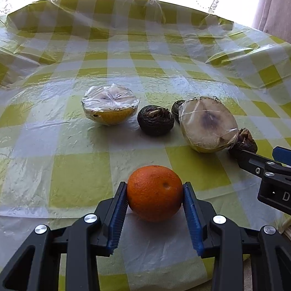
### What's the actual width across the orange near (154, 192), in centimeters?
I'd put it at 3.7 centimeters.

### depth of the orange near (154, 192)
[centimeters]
10.2 centimeters, roughly.

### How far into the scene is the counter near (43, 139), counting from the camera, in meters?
0.157 meters, roughly.

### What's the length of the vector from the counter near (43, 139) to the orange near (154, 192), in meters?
It's about 0.139 meters.

